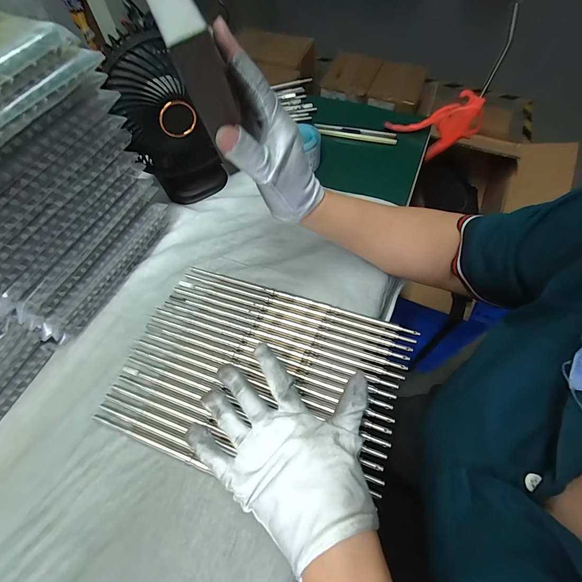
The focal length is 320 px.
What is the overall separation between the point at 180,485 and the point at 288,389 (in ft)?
0.413

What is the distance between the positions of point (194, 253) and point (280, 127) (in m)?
0.202

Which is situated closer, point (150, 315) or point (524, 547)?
point (524, 547)

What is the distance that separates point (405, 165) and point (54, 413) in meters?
0.531

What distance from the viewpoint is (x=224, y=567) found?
9.67 inches

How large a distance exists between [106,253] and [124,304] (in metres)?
0.060

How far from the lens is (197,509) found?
265mm

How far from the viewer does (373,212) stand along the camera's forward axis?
32.0 centimetres

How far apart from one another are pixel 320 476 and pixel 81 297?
0.288 meters

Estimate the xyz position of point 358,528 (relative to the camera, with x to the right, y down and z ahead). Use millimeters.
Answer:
(42, 146, 196)

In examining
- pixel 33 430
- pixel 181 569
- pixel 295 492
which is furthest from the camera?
pixel 33 430

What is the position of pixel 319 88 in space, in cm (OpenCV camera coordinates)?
(10.5, -75.1, 117.9)

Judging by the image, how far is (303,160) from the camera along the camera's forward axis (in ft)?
0.879

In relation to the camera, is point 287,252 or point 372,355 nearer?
point 372,355

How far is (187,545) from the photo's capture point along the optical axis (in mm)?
253

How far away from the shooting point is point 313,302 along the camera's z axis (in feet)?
1.137

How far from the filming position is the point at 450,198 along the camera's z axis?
0.719 m

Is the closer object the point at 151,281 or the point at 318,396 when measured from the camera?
the point at 318,396

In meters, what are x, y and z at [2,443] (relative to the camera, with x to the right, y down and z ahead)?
(-0.274, 0.145, 0.303)

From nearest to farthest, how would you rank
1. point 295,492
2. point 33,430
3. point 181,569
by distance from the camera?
point 295,492, point 181,569, point 33,430

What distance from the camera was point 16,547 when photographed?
259 millimetres

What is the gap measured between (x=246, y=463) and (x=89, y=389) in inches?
7.28

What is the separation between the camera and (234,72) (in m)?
0.221
